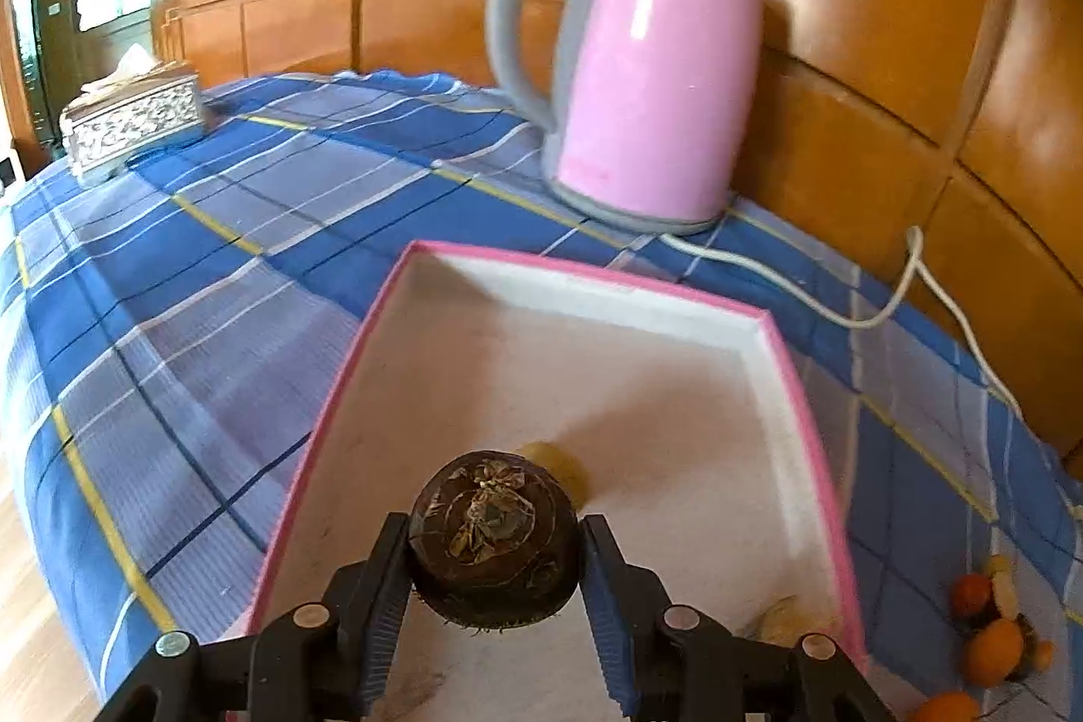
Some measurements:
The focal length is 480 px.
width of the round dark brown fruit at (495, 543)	4.0 centimeters
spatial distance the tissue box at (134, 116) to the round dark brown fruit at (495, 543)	56.6 centimeters
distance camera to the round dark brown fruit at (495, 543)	9.8 centimeters
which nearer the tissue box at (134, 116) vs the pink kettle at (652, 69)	the pink kettle
